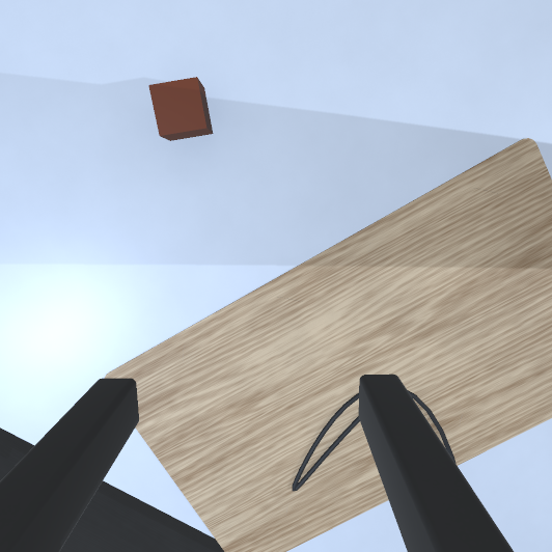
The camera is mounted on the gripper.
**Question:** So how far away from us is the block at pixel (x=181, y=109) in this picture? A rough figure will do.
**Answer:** 0.28 metres

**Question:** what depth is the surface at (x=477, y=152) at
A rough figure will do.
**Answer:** 0.32 metres

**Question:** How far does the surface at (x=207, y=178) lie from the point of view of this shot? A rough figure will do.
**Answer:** 0.32 metres

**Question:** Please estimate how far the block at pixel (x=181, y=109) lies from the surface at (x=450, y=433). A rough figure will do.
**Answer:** 0.34 metres

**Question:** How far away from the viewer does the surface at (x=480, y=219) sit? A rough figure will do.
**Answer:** 0.33 metres

